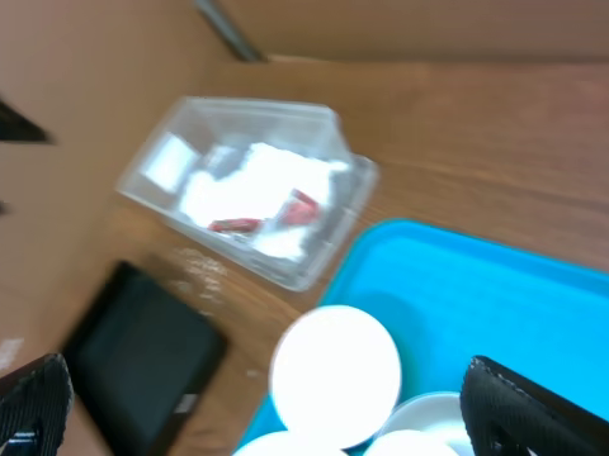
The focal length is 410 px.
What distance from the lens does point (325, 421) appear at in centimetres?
36.2

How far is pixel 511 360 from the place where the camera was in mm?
347

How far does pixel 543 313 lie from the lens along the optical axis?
1.162ft

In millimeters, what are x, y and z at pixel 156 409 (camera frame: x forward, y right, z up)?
(486, -181, -222)

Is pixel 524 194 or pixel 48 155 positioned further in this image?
pixel 48 155

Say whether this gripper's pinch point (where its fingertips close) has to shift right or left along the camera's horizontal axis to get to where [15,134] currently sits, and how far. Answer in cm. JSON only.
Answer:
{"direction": "left", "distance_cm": 22.9}

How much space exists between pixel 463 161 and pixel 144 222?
0.527 m

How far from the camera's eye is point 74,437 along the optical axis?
1.742 ft

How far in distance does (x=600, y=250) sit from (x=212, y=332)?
15.78 inches

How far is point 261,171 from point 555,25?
368 millimetres

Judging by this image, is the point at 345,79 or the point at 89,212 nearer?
the point at 345,79

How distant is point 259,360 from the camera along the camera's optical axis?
45.8 cm

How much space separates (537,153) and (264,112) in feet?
1.027

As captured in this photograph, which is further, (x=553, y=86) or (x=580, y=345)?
(x=553, y=86)

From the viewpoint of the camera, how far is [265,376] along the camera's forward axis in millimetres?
443

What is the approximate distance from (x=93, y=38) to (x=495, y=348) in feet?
2.529

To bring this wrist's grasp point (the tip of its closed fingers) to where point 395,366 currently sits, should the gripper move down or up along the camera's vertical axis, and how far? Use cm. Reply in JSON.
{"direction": "down", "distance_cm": 7.8}

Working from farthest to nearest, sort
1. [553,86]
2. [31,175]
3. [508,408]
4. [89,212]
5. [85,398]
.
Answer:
[89,212], [31,175], [85,398], [553,86], [508,408]

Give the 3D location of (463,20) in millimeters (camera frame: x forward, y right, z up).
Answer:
(486, 180, 237)

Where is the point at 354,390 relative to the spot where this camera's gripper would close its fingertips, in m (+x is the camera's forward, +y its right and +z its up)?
(0.266, 0.052, -0.106)

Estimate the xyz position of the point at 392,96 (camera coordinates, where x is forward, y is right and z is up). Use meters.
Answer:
(0.573, 0.118, 0.179)

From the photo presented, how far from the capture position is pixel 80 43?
2.239 feet

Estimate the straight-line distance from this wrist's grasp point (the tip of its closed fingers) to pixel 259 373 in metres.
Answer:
0.380

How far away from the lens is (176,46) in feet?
2.678

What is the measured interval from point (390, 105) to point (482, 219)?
0.222 meters

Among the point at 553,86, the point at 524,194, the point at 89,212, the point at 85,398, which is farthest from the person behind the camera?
the point at 89,212

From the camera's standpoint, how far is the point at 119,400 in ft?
1.712
